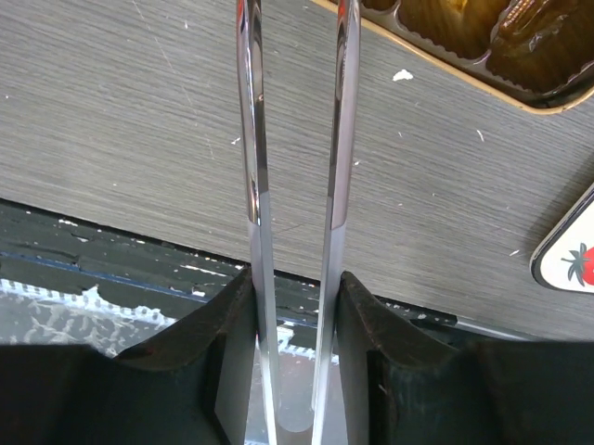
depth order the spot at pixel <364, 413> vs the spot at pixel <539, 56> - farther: The spot at pixel <539, 56>.
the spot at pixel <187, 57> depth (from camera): 0.218 meters.
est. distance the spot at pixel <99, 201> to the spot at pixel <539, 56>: 0.287 meters.
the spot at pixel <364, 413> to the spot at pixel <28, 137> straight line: 0.274 meters.
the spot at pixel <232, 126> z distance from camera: 0.247 meters.
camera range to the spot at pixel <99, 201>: 0.298 meters.
